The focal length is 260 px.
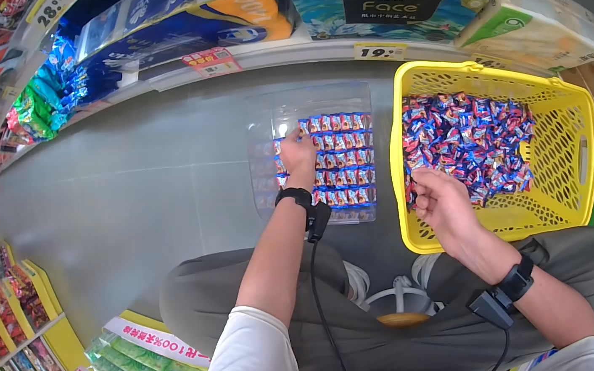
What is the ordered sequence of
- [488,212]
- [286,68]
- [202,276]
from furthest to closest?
1. [286,68]
2. [488,212]
3. [202,276]

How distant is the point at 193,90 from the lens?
664 millimetres

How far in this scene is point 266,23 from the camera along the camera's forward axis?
380 mm

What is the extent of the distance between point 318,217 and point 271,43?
13.75 inches

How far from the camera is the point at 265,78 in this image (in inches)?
25.31

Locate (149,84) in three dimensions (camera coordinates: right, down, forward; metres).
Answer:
(-0.384, -0.262, 0.550)

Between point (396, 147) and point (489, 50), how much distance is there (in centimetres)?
30.0

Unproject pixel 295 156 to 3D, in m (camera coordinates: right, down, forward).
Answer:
(-0.003, -0.054, 0.488)

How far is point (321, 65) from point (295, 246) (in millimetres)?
475

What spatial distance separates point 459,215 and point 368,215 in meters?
0.351

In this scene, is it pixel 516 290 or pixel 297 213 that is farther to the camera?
pixel 297 213

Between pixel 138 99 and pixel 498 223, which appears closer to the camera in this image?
pixel 498 223

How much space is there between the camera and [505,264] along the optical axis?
0.217m

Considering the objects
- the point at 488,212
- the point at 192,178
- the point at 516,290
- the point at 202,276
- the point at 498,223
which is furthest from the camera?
the point at 192,178

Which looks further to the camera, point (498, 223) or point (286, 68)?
point (286, 68)

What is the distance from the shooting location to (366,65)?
59.2 cm

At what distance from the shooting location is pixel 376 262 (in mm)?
647

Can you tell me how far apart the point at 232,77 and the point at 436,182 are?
1.903ft

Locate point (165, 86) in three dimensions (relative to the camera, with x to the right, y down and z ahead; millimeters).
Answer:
(-338, -255, 562)

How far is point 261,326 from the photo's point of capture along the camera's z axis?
24.5cm

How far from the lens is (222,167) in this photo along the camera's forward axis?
0.689 metres

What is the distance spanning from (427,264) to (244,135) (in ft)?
1.848

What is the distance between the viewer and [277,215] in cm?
37.3
